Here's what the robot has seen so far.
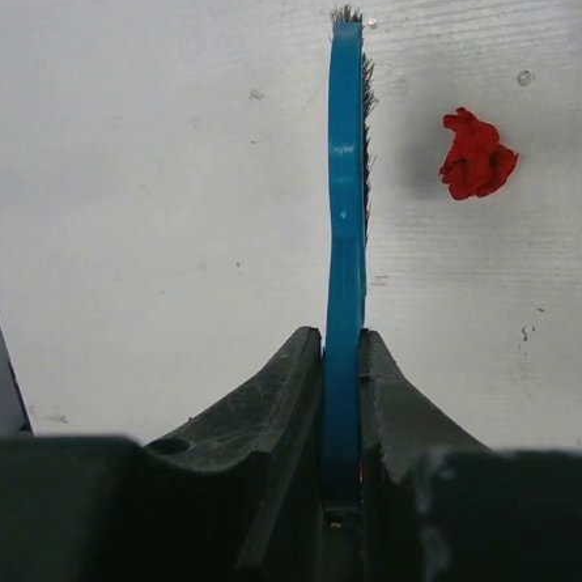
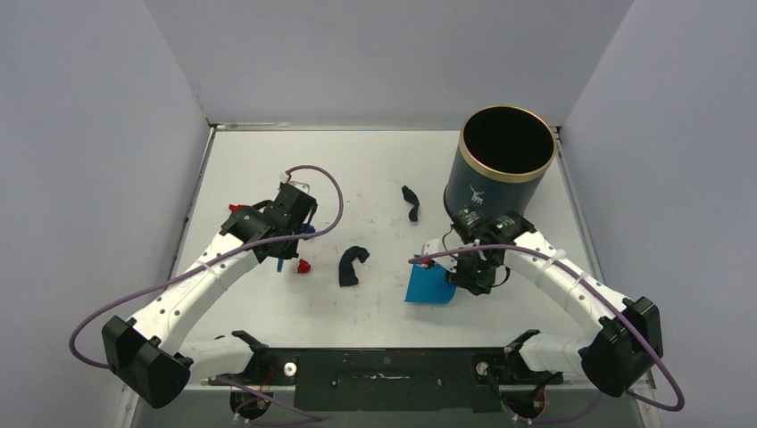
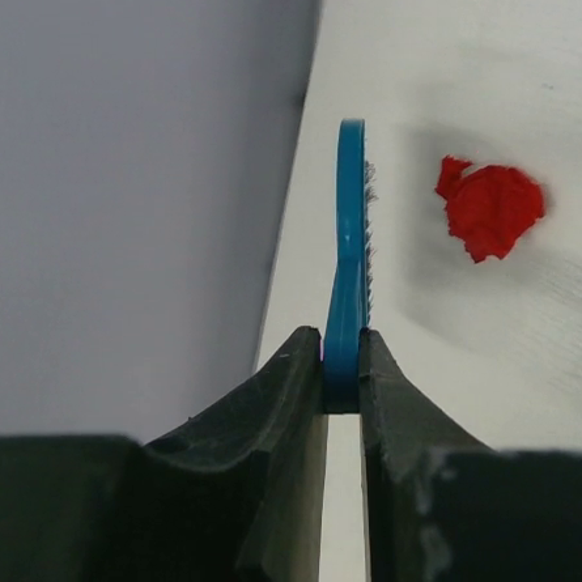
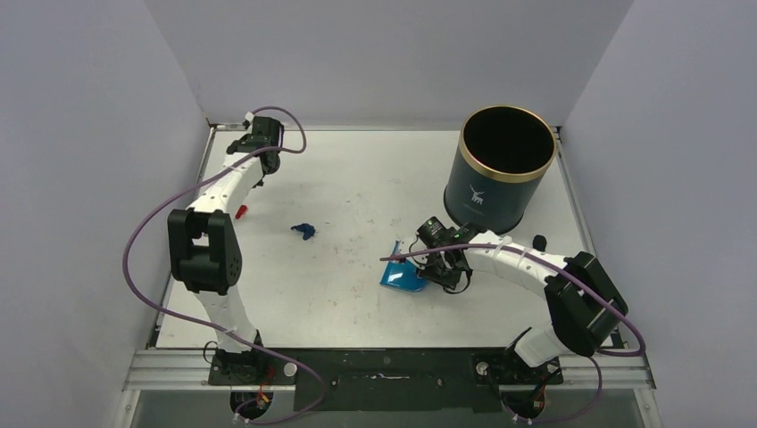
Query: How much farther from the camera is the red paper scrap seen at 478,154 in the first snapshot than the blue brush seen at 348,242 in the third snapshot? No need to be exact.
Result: 3 inches
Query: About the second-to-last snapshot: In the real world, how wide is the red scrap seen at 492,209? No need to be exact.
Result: 2 inches
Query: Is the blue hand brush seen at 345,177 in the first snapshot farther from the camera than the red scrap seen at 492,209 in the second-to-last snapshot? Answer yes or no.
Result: No
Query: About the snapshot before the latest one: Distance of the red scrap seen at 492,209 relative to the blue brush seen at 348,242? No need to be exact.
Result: 4 inches
